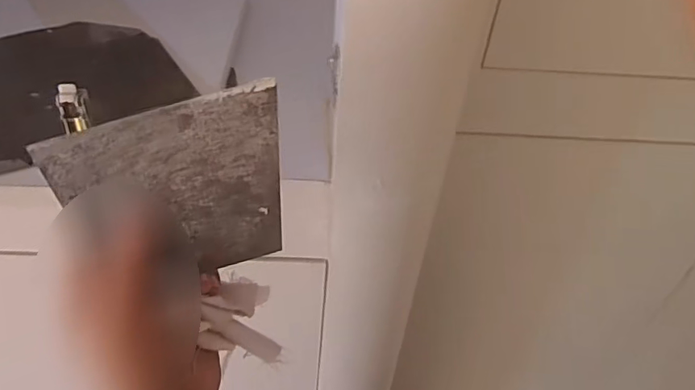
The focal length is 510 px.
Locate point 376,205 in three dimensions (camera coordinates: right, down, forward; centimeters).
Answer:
(2.7, 1.0, 46.6)

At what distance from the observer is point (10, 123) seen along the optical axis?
51.1cm

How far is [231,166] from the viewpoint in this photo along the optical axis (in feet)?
0.984

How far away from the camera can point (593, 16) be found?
1.880ft

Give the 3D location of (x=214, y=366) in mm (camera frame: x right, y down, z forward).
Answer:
(-87, 112, 334)

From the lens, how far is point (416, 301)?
96.9cm

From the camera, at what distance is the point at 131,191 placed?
0.976 feet

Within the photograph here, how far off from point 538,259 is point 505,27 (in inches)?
16.72

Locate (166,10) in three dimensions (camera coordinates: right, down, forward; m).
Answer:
(-0.238, -0.243, 0.671)

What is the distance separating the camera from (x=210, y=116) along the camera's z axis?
300 millimetres

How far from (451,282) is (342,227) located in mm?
523

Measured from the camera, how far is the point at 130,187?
298 millimetres

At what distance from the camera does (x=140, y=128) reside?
0.297 metres

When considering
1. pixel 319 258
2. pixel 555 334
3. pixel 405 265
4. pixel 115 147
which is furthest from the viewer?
pixel 555 334

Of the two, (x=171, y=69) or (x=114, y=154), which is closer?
(x=114, y=154)

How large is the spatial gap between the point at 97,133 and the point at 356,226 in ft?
0.810

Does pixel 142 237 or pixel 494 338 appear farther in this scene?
pixel 494 338

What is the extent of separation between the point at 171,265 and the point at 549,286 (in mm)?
744

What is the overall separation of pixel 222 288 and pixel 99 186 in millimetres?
98

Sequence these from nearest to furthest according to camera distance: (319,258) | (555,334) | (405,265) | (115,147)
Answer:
1. (115,147)
2. (319,258)
3. (405,265)
4. (555,334)

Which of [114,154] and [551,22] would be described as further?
[551,22]

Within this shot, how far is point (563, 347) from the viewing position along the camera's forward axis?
906mm

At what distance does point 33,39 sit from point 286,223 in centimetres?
35.3
